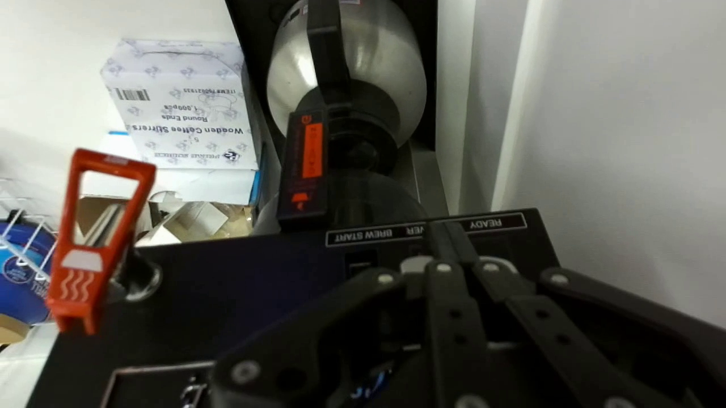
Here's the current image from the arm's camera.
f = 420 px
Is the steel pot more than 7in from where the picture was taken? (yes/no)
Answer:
Yes
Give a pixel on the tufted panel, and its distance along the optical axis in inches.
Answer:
No tufted panel in view, so I can't say.
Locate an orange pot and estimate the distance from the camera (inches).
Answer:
No orange pot in view, so I can't say.
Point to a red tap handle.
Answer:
(85, 277)
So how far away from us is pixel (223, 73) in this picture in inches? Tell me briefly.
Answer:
Somewhere near 17.3in.
